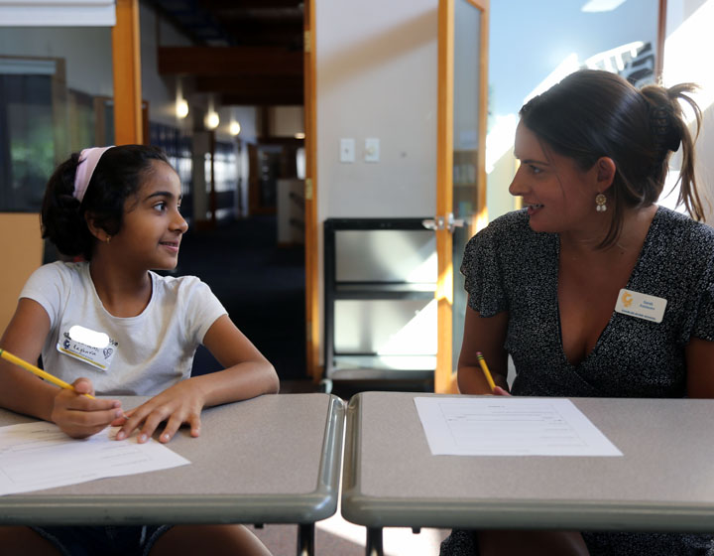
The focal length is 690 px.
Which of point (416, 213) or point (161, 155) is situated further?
point (416, 213)

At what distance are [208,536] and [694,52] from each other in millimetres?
2945

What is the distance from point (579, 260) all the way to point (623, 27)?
2.43 m

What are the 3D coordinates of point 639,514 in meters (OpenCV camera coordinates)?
(0.31, 0.26, 0.76)

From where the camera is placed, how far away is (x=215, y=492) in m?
0.81

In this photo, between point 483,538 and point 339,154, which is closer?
point 483,538

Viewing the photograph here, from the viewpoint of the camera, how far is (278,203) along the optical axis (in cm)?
1072

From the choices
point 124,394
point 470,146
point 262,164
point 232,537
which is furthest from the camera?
point 262,164

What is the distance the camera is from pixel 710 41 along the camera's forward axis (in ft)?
9.67

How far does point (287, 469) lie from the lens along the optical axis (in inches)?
34.8

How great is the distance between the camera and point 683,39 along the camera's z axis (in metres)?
3.12

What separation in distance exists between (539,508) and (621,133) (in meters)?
0.87

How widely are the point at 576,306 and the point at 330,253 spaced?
2.41m

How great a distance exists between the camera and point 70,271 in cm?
149

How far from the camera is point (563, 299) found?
4.77ft

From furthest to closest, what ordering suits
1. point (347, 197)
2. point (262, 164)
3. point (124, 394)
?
point (262, 164) > point (347, 197) > point (124, 394)

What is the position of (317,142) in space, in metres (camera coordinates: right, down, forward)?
(-0.22, -0.76, 3.85)

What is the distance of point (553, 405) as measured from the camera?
1.15 m

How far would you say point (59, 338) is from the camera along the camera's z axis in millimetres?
1443

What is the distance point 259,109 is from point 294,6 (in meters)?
9.95

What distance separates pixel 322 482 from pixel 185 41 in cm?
1242

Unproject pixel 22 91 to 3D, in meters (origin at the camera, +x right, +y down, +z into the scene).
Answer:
(-1.80, -1.00, 3.71)
